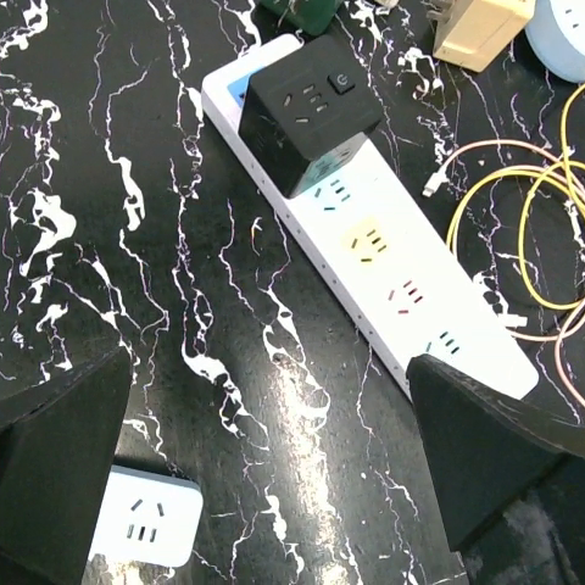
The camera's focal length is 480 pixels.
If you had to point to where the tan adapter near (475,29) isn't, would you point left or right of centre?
Left.
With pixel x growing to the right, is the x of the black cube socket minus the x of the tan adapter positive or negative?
Negative.
